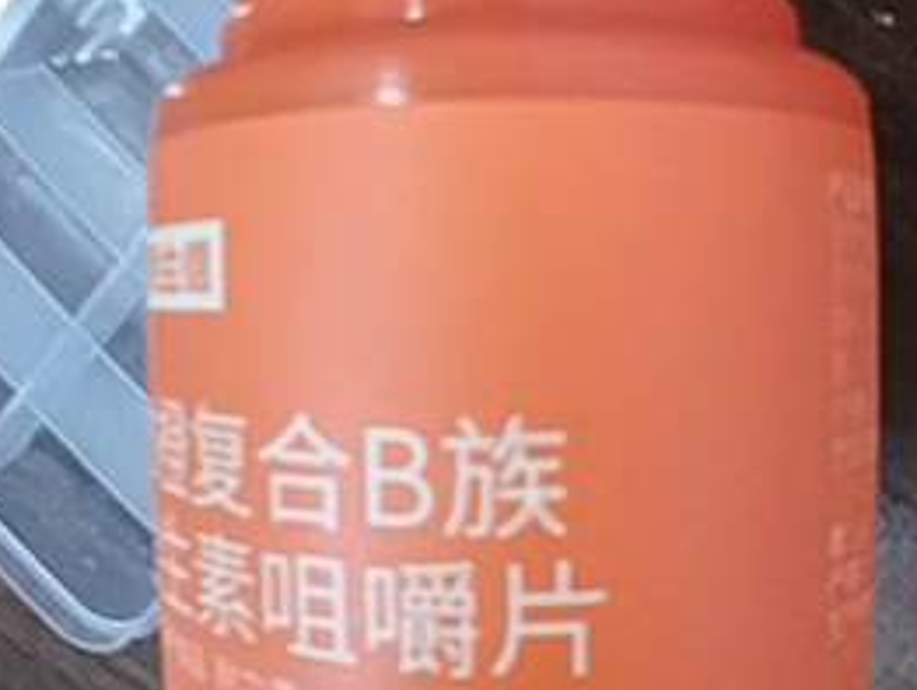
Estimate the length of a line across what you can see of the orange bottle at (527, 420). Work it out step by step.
Actual size: about 4.4 cm
Edges: (159, 420), (876, 420)
Size in the image = 876 - 159 = 717 px
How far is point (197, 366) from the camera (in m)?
0.07
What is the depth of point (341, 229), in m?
0.06
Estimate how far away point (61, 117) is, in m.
0.15
